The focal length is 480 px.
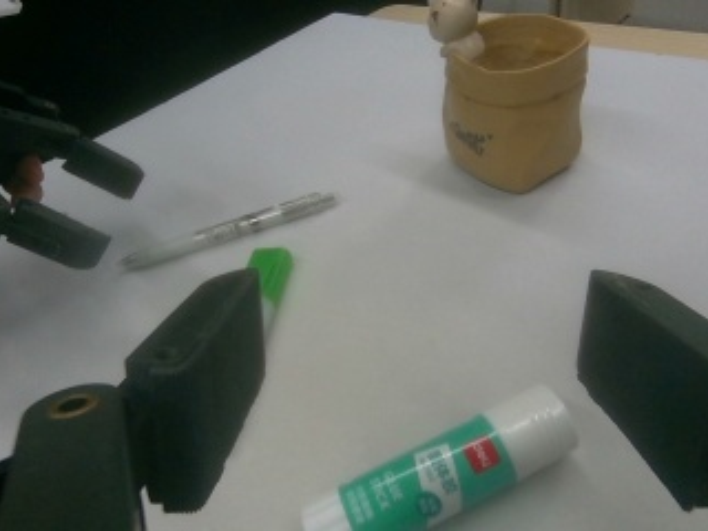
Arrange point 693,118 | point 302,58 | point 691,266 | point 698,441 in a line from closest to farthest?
point 698,441, point 691,266, point 693,118, point 302,58

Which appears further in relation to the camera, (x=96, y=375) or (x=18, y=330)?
(x=18, y=330)

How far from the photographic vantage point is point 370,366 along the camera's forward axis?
0.223m

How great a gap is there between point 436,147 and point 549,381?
19.6 centimetres

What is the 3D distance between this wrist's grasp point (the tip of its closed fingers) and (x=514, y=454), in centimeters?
8.2

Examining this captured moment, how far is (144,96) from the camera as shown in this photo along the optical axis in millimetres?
829

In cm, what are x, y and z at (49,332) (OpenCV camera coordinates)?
(-18.0, 4.0, 29.1)

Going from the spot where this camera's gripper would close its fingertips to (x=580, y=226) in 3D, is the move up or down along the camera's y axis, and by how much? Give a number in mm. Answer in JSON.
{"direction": "up", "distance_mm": 30}

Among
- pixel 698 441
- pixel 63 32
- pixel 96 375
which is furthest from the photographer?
pixel 63 32

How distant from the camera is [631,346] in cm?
8.1

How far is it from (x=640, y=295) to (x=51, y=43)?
0.891 meters

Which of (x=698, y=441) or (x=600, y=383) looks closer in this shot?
(x=698, y=441)

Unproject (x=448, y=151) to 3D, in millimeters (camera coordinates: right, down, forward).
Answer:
(63, -76, 316)

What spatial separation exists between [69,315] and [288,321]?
5.74 inches

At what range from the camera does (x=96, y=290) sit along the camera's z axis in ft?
1.014

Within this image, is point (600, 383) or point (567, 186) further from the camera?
point (567, 186)

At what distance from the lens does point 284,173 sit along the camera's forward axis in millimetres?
359

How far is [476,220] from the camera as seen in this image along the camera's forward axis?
0.905 ft

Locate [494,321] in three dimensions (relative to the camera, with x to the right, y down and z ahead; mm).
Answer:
(67, 27, 224)

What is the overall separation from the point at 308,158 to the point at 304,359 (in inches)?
7.22

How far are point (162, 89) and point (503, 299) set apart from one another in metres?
0.799

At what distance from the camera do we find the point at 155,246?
321 mm

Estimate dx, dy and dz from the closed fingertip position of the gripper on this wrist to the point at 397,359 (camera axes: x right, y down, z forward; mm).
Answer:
(6, 35, 111)

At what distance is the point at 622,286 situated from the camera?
0.284ft

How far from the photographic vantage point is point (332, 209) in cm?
31.5

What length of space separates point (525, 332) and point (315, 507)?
0.118 metres

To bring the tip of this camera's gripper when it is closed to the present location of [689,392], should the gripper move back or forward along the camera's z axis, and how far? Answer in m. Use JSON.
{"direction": "back", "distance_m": 0.043}
